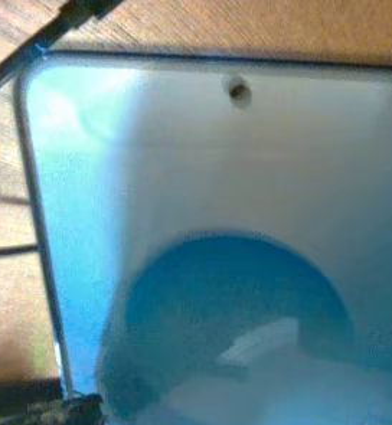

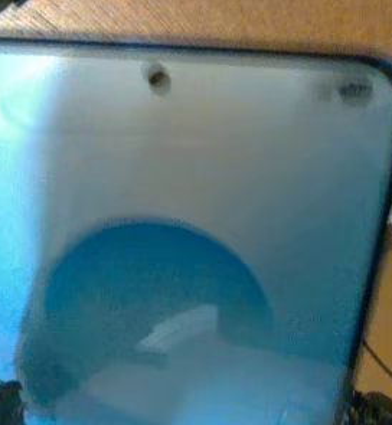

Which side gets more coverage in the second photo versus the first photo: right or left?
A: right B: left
A
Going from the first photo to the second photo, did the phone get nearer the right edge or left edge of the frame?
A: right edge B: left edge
B
